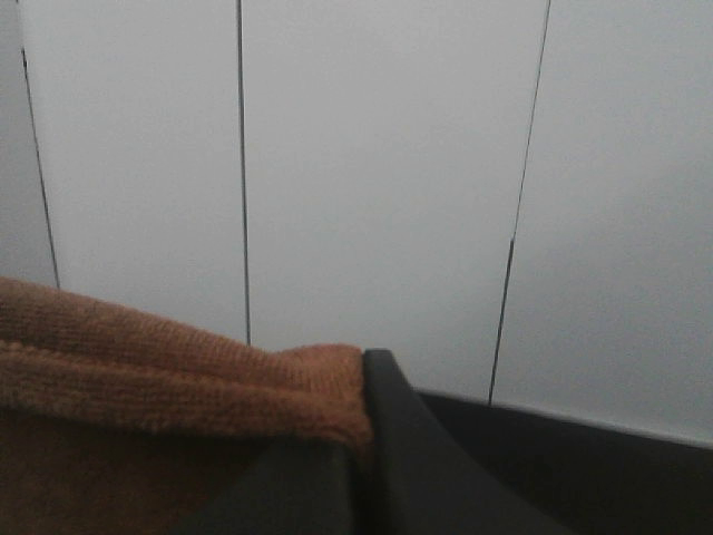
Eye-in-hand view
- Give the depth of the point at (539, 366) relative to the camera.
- about 75.2cm
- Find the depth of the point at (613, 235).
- about 67.9cm
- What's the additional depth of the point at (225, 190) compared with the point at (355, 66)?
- about 11.7cm
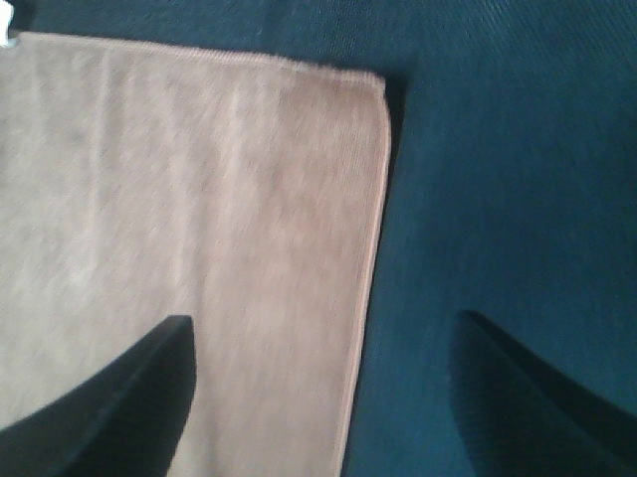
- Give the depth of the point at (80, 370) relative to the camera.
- about 28.6cm
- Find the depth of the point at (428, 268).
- about 20.7cm
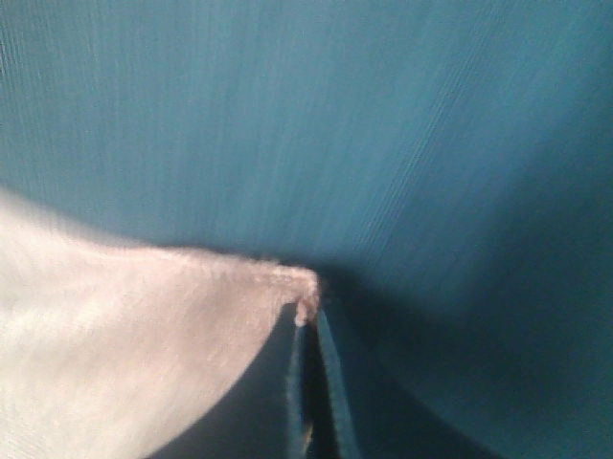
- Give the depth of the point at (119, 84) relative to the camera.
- about 12.1cm
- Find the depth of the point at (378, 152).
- about 12.2cm
